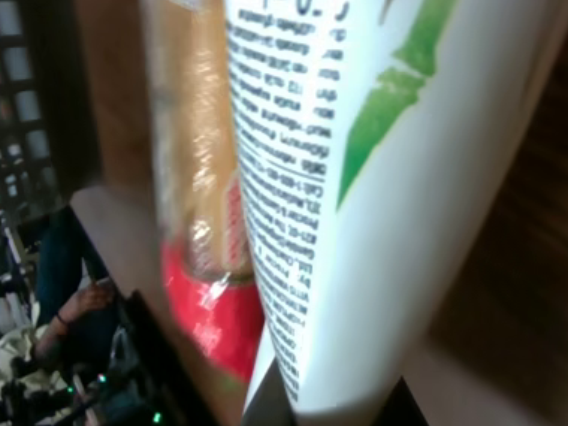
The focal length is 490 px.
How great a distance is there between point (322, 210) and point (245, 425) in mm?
30

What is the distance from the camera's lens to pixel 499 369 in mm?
143

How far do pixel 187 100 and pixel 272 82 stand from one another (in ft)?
0.43

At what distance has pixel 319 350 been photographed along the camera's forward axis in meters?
0.07

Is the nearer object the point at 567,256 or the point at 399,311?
the point at 399,311

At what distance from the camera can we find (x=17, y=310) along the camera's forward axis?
2.51 metres

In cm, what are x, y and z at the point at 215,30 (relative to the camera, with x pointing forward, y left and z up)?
(16.8, 2.3, 6.3)

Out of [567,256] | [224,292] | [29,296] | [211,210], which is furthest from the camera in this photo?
[29,296]

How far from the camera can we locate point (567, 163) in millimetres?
108

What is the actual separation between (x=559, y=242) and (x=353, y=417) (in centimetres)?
7.7

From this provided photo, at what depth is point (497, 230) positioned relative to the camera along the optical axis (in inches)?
5.13

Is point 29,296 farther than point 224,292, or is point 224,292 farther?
point 29,296

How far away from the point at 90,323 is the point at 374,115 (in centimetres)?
222.1

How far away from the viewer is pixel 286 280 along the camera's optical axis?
0.253 feet

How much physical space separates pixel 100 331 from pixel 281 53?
2220 millimetres

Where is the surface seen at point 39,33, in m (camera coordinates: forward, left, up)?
(0.428, 0.207, 0.153)

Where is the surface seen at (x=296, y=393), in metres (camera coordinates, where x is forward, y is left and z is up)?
(0.073, -0.002, -0.027)

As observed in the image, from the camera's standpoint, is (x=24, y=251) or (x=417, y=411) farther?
(x=24, y=251)

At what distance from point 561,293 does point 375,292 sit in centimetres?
7.9

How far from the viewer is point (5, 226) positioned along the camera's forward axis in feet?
1.59

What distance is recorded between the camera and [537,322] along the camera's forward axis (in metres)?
0.13

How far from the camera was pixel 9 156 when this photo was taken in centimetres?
45.0

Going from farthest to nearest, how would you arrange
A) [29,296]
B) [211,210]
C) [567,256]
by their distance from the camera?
1. [29,296]
2. [211,210]
3. [567,256]
